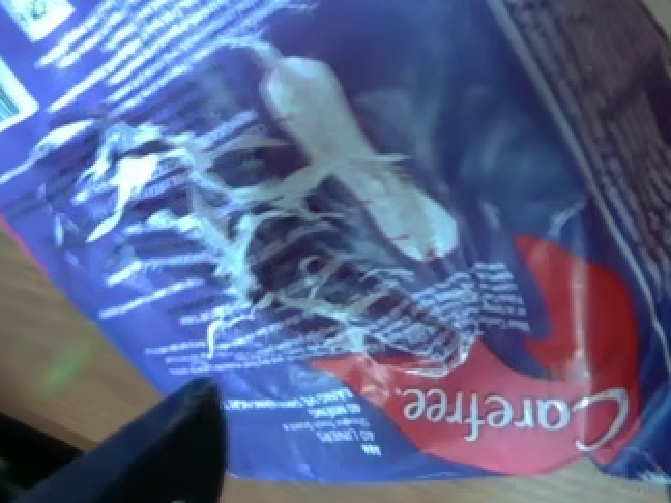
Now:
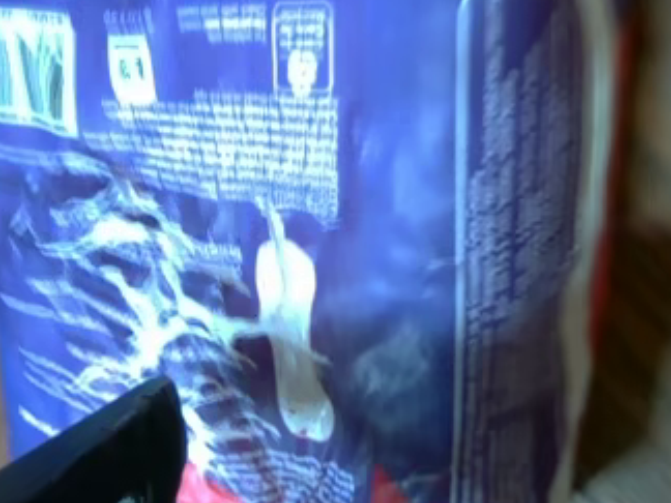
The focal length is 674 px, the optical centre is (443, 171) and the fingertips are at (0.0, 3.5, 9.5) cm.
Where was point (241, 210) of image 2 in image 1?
[220, 62]
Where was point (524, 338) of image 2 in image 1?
[590, 4]
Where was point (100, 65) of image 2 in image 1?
[1, 18]
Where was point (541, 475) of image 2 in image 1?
out of view
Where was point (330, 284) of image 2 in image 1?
[350, 69]
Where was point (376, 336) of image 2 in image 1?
[425, 90]
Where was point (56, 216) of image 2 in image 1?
[82, 201]
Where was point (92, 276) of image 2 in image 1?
[147, 236]
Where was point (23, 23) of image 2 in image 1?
out of view
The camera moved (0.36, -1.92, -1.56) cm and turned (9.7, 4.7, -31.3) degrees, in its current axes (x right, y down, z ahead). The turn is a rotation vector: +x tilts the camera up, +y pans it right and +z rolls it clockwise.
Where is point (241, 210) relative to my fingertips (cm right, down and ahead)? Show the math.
Same point in image 1: (220, 62)
Lens distortion: small
Corrected for the turn = (220, 62) rotated by (-9.7, -4.7, 31.3) degrees = (226, 56)
Shift in y = 56 - 210 = -154 px
Pixels from centre = 56 - 171 = -115 px
Depth = (focal length * move down - pixels from centre * move ahead) / shift = (674 * (-1.92) - (-115) * (-1.56)) / (-154) = (-1294.08 - 179.4) / (-154) = -1473.48 / (-154) = 9.6 cm
Right of the camera = (x - centre x) * depth / focal length = (241 - 443) * 9.6 / 674 = -2.9 cm
Down from the camera = (y - centre y) * depth / focal length = (210 - 171) * 9.6 / 674 = 0.6 cm
Offset = (right, down, depth) - fingertips = (-2.9, 0.6, 9.6) - (0.0, 3.5, 9.5) = (-2.9, -2.9, 0.1) cm
Between the fingers? no
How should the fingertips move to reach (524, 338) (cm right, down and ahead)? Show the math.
Same point in image 1: (590, 4)
Lens distortion: small
Corrected for the turn = (590, 4) rotated by (-9.7, -4.7, 31.3) degrees = (566, 200)
Shift in y = 200 - 338 = -138 px
Pixels from centre = 200 - 171 = 29 px
Depth = (focal length * move down - pixels from centre * move ahead) / shift = (674 * (-1.92) - 29 * (-1.56)) / (-138) = (-1294.08 - (-45.24)) / (-138) = -1248.84 / (-138) = 9.0 cm
Right of the camera = (x - centre x) * depth / focal length = (524 - 443) * 9.0 / 674 = 1.1 cm
Down from the camera = (y - centre y) * depth / focal length = (338 - 171) * 9.0 / 674 = 2.2 cm
Offset = (right, down, depth) - fingertips = (1.1, 2.2, 9.0) - (0.0, 3.5, 9.5) = (1.1, -1.3, -0.5) cm
Between the fingers? maybe
